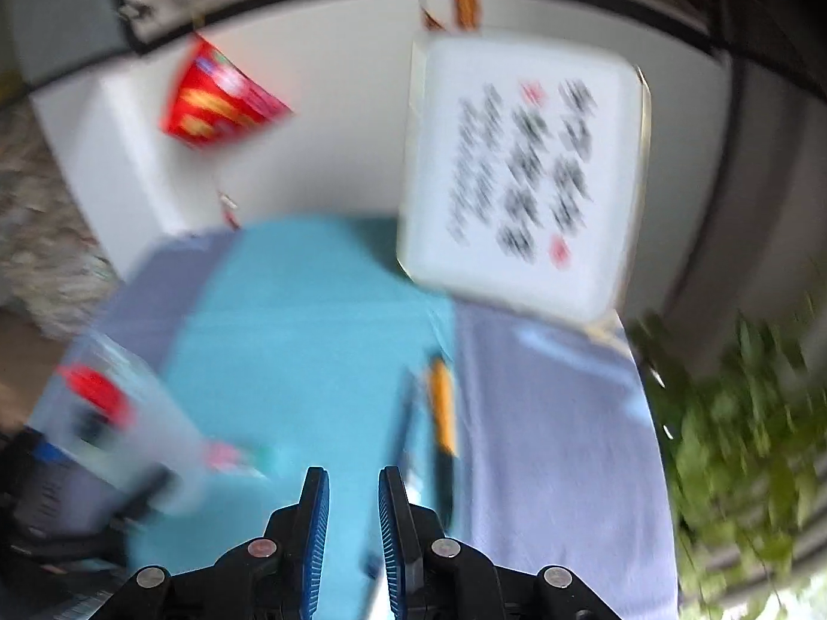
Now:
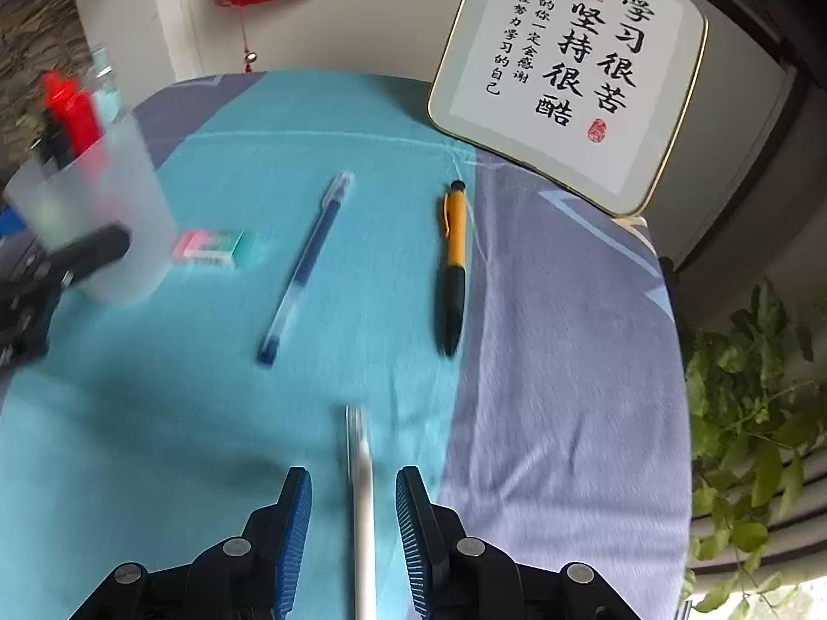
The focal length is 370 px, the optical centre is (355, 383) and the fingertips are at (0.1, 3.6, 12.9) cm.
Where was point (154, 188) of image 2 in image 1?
[179, 420]
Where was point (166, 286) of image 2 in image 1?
[204, 494]
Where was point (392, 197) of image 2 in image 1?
[385, 383]
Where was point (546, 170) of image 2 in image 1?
[517, 300]
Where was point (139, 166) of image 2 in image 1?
[162, 410]
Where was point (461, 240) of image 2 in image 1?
[449, 422]
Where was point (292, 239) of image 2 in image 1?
[306, 443]
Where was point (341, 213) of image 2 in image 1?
[344, 410]
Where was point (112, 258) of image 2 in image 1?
[158, 489]
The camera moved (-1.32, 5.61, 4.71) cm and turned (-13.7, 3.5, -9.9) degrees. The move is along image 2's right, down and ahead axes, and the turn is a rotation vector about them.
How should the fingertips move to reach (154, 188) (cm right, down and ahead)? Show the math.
Same point in image 1: (179, 420)
Lens distortion: too large to triangulate
Depth ≈ 15.4 cm
Right of the camera ≈ -10.7 cm
Down from the camera ≈ -10.3 cm
From the fingertips = (right, down, depth) - fingertips = (-10.7, -10.3, 15.4) - (0.1, 3.6, 12.9) = (-10.8, -13.9, 2.5) cm
If I closed now, would that point be between the fingertips? no
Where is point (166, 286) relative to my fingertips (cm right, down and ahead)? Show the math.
Same point in image 1: (204, 494)
Lens distortion: too large to triangulate
Depth ≈ 18.3 cm
Right of the camera ≈ -10.7 cm
Down from the camera ≈ -5.4 cm
From the fingertips = (right, down, depth) - fingertips = (-10.7, -5.4, 18.3) - (0.1, 3.6, 12.9) = (-10.8, -9.0, 5.4) cm
If I closed now, would that point be between the fingertips? no
